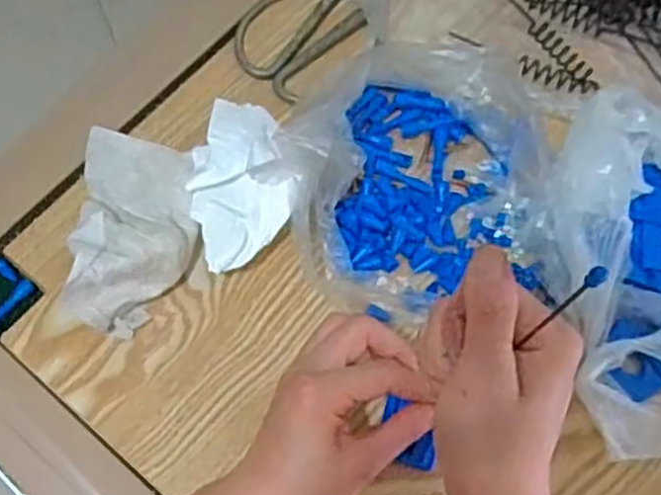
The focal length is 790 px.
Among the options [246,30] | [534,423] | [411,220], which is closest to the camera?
[534,423]

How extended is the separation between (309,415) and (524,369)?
0.359 ft

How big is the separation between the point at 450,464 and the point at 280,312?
0.181 m

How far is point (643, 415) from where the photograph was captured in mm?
480

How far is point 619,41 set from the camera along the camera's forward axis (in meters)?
0.617

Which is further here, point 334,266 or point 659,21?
point 659,21

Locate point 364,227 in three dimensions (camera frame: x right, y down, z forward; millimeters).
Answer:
(18, -11, 514)

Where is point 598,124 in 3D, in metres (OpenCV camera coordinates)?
(0.142, -0.064, 0.485)

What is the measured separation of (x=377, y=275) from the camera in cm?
50.5

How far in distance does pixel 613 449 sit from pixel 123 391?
0.925 feet

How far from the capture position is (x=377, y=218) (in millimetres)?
519

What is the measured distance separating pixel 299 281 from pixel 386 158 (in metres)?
0.103

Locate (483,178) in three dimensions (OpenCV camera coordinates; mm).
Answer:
(94, -42, 550)

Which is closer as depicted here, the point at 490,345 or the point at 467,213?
the point at 490,345

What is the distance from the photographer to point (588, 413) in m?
0.476

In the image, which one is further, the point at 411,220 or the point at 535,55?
the point at 535,55

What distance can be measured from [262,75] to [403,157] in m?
0.114

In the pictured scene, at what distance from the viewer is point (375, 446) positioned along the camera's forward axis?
0.398m

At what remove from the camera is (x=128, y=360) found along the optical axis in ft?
1.515

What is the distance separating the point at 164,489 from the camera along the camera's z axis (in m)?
0.431

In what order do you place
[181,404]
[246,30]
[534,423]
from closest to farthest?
[534,423]
[181,404]
[246,30]

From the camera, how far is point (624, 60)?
0.607m

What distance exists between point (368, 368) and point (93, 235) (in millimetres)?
179
